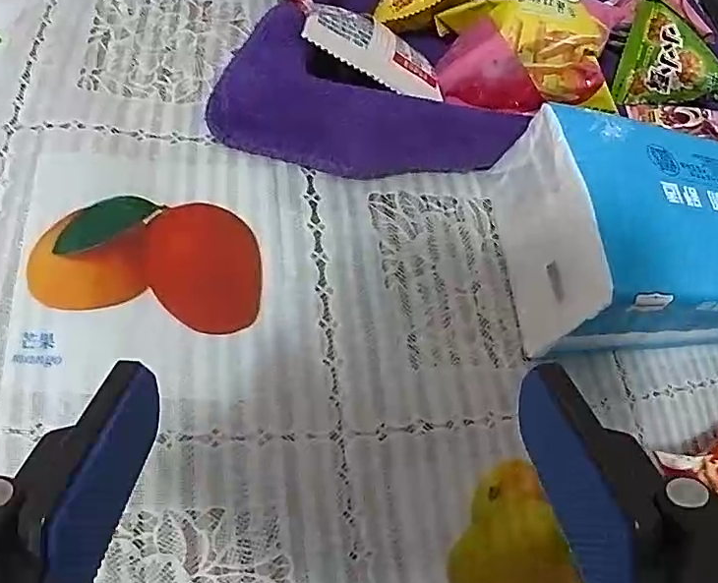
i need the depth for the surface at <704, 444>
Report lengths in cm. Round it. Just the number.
23
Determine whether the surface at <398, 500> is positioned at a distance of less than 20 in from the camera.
Yes.
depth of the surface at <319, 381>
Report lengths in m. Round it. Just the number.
0.20
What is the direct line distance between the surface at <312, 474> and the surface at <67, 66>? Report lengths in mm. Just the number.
195
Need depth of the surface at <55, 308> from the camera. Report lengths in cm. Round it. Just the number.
18
